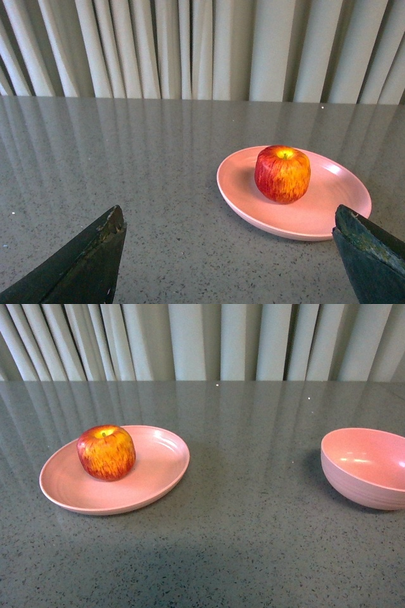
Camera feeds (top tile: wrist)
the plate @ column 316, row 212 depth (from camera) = 319 millimeters.
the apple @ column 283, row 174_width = 67 millimeters.
